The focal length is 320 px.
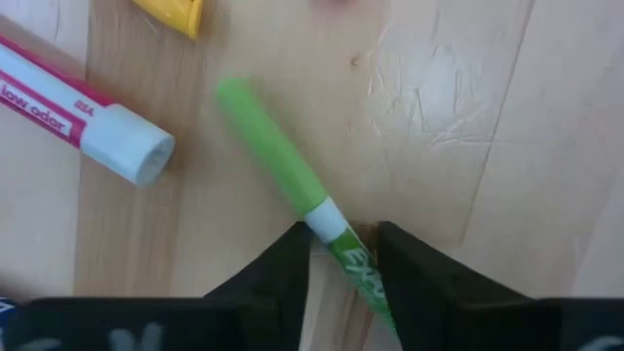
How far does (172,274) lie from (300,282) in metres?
0.049

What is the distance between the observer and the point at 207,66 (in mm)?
90

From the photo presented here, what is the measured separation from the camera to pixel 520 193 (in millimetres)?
97

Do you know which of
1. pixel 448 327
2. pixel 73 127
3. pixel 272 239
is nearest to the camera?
pixel 448 327

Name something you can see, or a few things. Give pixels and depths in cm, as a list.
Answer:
- yellow cap (175, 15): 8.2 cm
- green marker (283, 167): 9.0 cm

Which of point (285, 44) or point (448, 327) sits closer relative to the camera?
point (448, 327)

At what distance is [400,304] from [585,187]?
7.0 centimetres

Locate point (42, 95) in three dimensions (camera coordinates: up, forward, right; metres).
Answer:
(0.021, 0.080, -0.069)

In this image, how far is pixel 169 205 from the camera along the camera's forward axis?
0.099 metres

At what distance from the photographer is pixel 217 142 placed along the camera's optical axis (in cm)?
9.5

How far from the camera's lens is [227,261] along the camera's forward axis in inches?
4.03

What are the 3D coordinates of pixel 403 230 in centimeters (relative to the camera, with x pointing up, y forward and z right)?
(-1.6, 9.7, 2.8)

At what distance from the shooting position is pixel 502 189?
9.7 centimetres

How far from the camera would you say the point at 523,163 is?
9.5cm

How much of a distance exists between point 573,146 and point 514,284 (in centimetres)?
4.7

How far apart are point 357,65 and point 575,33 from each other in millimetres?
62

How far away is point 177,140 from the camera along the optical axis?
0.310ft

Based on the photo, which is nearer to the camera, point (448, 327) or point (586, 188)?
point (448, 327)
